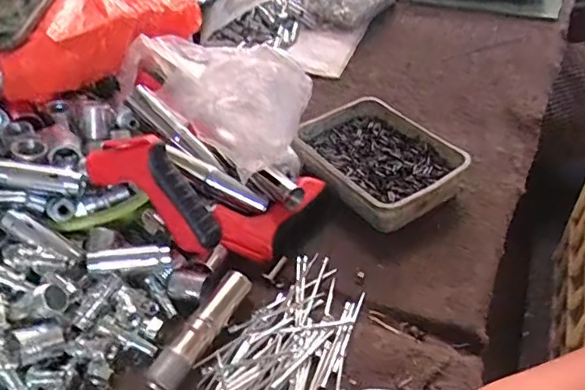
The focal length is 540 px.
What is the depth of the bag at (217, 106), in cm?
59.5
